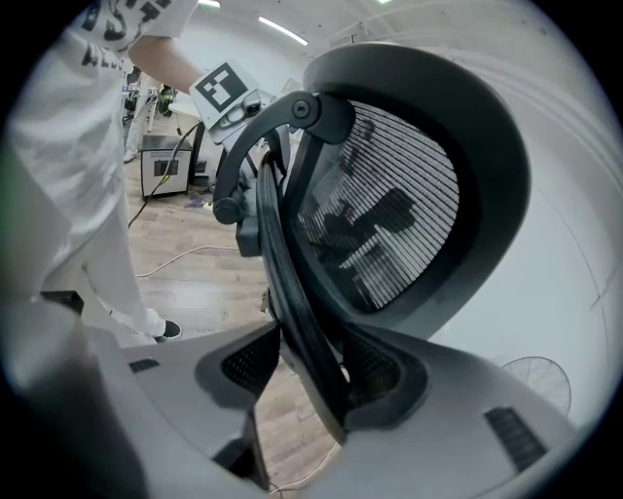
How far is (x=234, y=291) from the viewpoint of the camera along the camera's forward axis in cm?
90.3

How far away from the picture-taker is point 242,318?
2.723 ft

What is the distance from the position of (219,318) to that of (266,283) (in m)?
0.424

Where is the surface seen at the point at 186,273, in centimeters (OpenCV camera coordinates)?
(-82.4, 16.8, 78.1)

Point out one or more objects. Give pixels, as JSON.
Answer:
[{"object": "backrest", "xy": [389, 225]}]

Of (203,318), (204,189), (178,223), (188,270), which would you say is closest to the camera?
(203,318)

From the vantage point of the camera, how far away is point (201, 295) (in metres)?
0.764

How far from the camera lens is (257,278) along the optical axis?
1.073m

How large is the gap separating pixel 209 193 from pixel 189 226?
0.533 meters

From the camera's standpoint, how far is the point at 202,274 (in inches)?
33.32

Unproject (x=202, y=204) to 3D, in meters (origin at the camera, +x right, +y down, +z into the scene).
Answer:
(-1.045, -0.418, 1.184)

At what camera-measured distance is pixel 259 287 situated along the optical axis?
1.031 meters

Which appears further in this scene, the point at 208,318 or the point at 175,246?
the point at 175,246

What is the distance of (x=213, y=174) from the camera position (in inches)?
60.40

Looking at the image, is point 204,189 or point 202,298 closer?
point 202,298

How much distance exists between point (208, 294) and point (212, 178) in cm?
143.0

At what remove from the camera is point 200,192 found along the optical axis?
1.243 meters

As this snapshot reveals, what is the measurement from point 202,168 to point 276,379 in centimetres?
210.8
